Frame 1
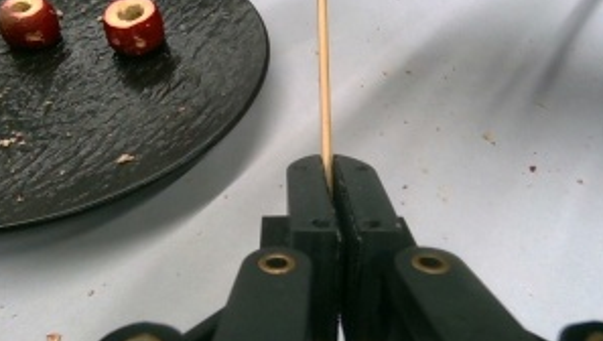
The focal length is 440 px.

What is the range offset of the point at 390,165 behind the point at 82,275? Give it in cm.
4.4
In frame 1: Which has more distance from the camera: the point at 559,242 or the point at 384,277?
point at 559,242
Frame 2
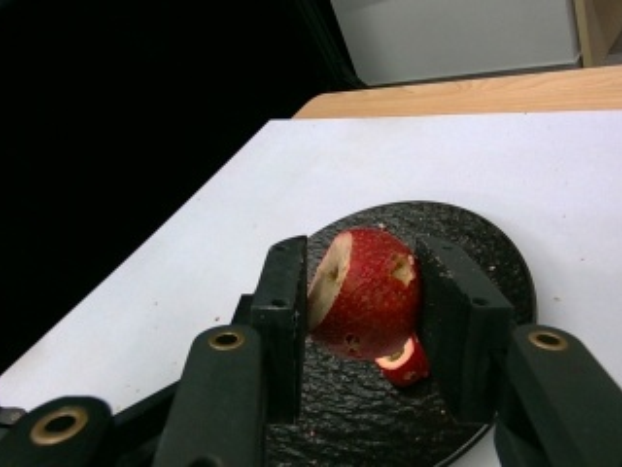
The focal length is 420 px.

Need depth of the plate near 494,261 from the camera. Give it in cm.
24.8
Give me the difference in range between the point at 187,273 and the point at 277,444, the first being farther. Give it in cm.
22.6
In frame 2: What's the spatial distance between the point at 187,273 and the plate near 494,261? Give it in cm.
33.0
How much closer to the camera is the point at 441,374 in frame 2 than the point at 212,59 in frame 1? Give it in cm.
13.1
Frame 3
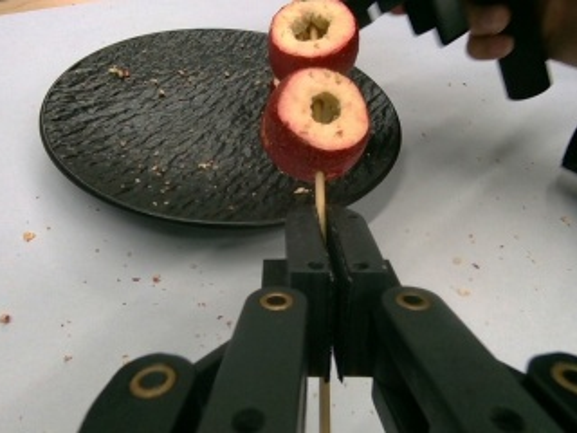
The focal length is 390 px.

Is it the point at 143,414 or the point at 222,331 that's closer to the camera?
point at 143,414
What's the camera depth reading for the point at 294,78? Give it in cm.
8.9
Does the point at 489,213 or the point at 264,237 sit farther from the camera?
point at 489,213
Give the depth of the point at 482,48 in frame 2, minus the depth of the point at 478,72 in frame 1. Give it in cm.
114.7
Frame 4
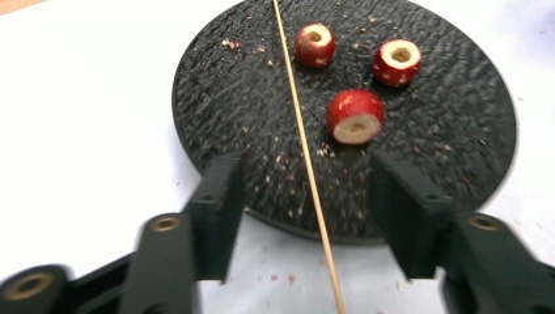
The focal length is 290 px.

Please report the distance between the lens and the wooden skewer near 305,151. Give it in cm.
16.3
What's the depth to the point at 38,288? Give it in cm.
5.3
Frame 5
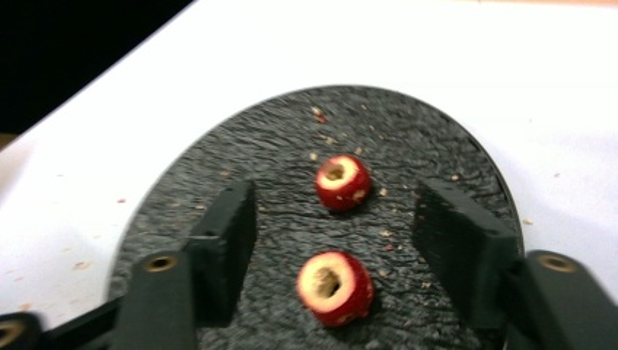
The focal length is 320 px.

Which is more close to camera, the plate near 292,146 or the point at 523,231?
point at 523,231
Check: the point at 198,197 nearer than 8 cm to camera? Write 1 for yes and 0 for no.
0
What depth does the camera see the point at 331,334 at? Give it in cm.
13.4
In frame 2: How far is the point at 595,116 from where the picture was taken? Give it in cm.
30.9
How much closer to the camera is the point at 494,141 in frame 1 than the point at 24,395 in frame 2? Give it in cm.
26.5
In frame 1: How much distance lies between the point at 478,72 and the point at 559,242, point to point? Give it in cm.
11.0
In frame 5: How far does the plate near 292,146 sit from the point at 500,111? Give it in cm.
12.6
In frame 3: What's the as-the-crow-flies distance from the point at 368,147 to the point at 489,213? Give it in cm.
8.0
